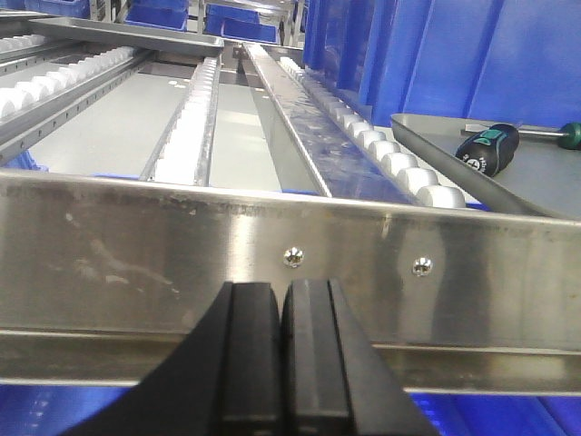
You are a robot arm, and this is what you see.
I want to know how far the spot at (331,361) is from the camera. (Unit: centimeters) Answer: Approximately 7.9cm.
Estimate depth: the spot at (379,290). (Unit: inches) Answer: About 7.8in from the camera.
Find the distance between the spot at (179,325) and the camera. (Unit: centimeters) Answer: Roughly 18.7cm from the viewpoint.
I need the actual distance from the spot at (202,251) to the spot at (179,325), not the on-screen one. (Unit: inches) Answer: Best guess: 1.3in.
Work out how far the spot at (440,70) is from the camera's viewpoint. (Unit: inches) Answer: That's 16.6in.
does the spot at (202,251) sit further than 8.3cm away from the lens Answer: yes
